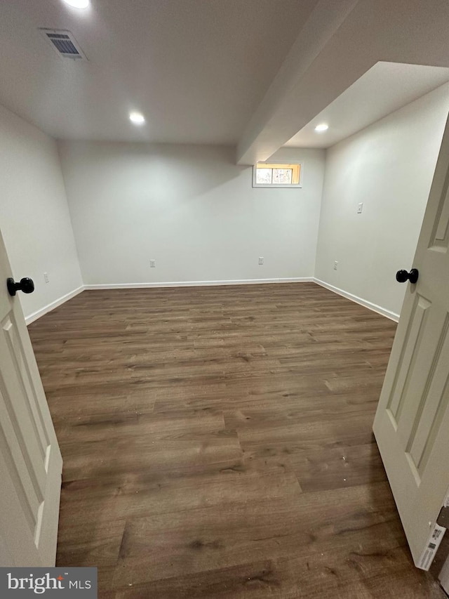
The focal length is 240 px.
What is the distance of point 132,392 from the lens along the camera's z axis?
1.73m

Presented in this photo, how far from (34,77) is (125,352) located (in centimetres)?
259

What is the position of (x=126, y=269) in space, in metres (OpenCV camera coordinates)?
(-1.83, -0.56, 4.43)

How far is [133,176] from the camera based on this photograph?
13.0 feet

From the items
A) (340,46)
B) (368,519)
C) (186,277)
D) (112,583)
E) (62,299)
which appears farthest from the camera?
(186,277)

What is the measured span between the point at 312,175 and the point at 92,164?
12.4ft

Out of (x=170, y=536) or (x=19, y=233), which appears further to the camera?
(x=19, y=233)

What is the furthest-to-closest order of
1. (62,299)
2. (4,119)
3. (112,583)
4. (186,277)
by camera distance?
(186,277) > (62,299) > (4,119) > (112,583)

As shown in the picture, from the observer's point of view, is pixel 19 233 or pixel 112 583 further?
pixel 19 233

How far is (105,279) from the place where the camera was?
4.43m

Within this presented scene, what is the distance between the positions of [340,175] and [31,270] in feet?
15.7

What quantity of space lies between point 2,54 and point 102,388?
267 centimetres

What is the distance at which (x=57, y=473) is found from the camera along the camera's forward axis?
1.06m

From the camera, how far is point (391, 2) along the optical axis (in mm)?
1044

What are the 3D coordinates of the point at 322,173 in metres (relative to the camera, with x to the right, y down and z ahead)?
(1.80, -2.32, 4.34)

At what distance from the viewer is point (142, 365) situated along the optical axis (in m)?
2.05

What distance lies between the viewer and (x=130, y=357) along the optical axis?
216 cm

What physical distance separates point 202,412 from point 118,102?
3154 mm

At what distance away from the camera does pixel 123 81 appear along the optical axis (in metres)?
2.14

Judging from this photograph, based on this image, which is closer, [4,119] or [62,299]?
[4,119]

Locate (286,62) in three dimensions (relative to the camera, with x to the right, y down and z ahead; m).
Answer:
(0.48, -1.82, 1.82)

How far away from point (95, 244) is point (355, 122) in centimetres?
437

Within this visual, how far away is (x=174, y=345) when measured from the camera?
93.0 inches
